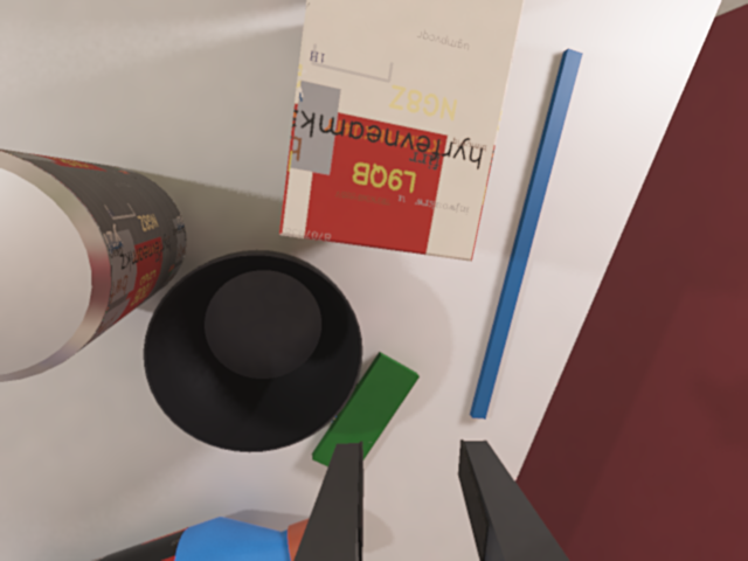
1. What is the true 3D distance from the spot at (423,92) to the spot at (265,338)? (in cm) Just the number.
18.6
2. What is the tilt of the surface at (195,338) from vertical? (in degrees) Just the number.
36
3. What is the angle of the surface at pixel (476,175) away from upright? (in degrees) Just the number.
90
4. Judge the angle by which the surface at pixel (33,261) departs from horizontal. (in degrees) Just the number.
0
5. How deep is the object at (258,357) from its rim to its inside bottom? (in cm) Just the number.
4.9
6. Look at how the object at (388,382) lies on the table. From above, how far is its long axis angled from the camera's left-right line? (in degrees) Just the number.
56
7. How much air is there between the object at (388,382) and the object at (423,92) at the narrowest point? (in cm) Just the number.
8.4
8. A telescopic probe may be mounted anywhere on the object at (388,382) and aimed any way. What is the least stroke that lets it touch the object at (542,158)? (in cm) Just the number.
4.6
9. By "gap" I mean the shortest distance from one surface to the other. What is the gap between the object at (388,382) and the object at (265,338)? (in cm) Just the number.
3.1
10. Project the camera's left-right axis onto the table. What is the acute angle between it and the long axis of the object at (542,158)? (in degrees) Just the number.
78
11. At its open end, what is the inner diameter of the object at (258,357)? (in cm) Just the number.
10.1
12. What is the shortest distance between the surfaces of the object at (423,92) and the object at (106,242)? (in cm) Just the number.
5.5
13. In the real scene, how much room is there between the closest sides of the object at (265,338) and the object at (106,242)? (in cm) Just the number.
0.6
